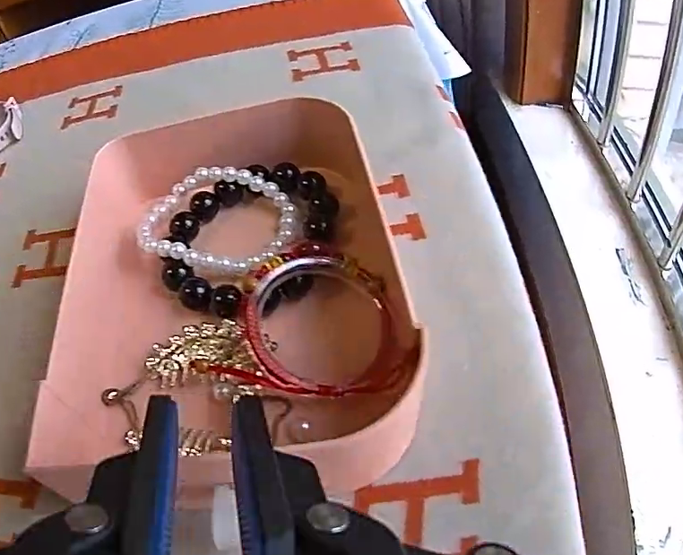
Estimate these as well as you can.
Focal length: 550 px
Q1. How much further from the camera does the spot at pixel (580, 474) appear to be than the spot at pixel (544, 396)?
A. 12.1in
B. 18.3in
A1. B. 18.3in

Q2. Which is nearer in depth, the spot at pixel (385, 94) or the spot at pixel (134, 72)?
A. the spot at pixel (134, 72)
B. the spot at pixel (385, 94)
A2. B. the spot at pixel (385, 94)

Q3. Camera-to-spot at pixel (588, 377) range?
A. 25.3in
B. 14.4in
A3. A. 25.3in

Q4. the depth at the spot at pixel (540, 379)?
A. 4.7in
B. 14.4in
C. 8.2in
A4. C. 8.2in

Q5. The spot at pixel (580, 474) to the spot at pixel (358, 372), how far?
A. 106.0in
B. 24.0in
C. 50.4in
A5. B. 24.0in

